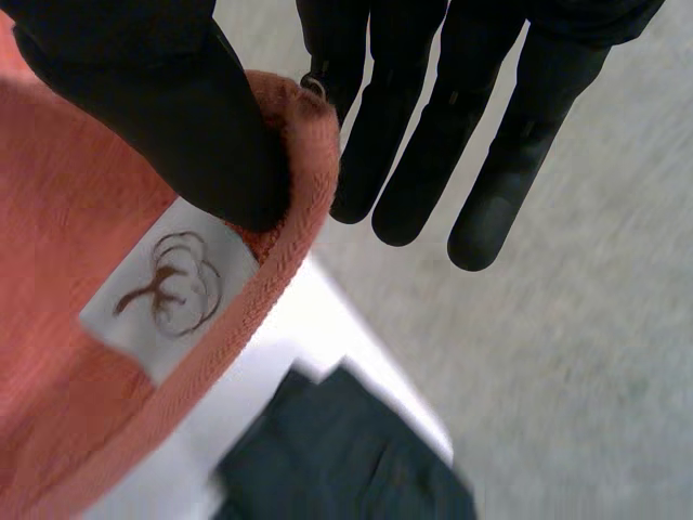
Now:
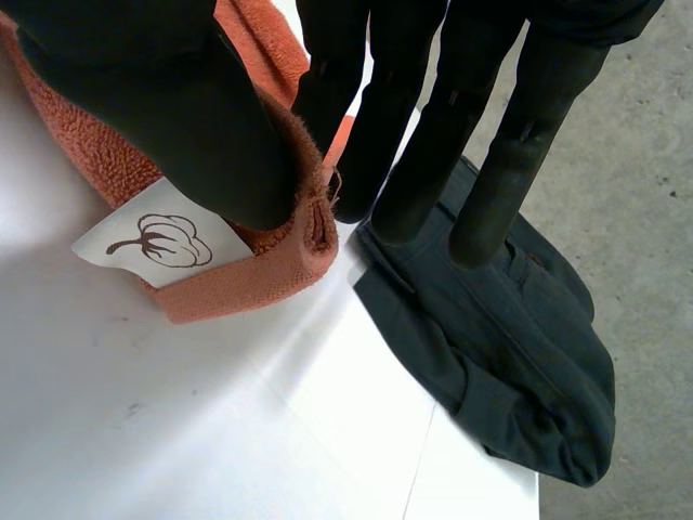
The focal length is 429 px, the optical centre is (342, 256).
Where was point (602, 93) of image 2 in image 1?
[493, 286]
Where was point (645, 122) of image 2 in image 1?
[532, 312]
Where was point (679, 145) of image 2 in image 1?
[563, 333]
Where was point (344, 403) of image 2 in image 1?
out of view
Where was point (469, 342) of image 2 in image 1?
out of view
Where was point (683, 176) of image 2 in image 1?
[573, 360]
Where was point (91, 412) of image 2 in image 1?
out of view
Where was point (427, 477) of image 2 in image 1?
out of view
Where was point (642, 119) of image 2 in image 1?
[529, 310]
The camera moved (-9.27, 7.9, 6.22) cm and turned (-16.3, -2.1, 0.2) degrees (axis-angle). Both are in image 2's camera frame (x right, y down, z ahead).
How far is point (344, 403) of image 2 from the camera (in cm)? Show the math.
Same point in image 1: out of view, so can't triangulate
Estimated depth ≈ 22.5 cm
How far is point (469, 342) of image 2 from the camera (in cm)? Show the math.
Same point in image 1: out of view, so can't triangulate
Estimated depth ≈ 28.1 cm
